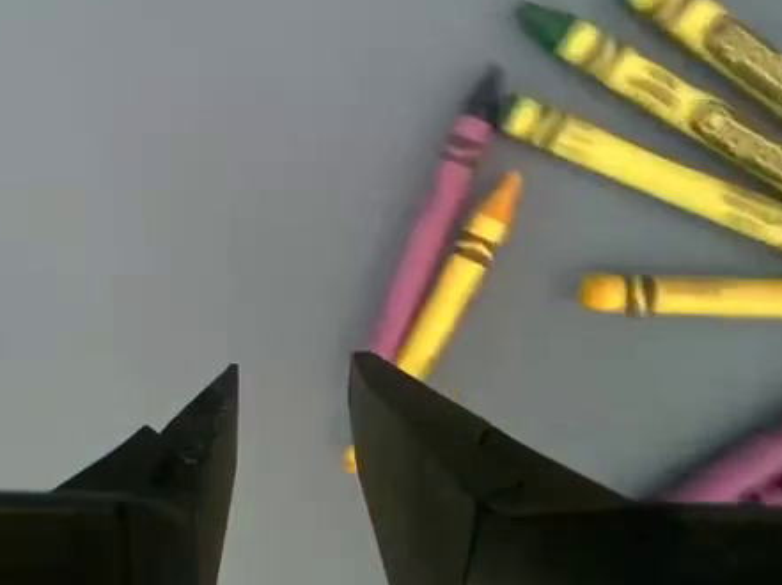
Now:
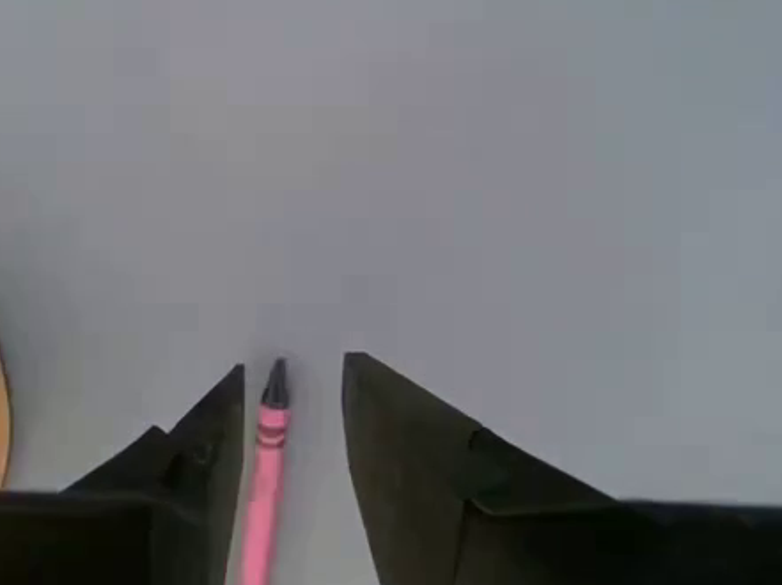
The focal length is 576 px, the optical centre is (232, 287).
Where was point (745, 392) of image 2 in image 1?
[266, 38]
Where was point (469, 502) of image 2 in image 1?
on the gripper
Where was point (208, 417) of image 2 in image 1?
on the gripper
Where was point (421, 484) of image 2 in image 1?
on the gripper
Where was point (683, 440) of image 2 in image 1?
[238, 103]
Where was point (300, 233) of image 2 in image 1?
out of view
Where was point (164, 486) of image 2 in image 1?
on the gripper
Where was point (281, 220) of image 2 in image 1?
out of view
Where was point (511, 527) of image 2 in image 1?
on the gripper
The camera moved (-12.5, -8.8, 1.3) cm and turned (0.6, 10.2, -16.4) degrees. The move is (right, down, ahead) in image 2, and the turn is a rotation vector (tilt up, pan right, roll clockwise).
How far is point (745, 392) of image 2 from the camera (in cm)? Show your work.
In image 1: (266, 38)
Lens distortion: too large to triangulate
Depth ≈ 13.8 cm
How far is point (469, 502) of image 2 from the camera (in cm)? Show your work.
In image 1: it moves with the camera, so can't triangulate
Depth ≈ 5.7 cm
